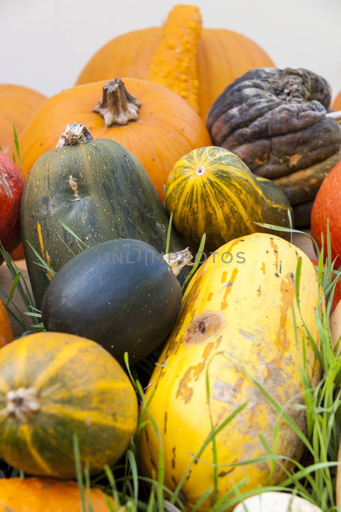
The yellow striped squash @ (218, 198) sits 67 centimetres from the camera.
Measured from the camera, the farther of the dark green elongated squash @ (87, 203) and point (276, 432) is the dark green elongated squash @ (87, 203).
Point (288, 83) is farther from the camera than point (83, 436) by 40 centimetres.
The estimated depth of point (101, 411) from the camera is 47 centimetres.
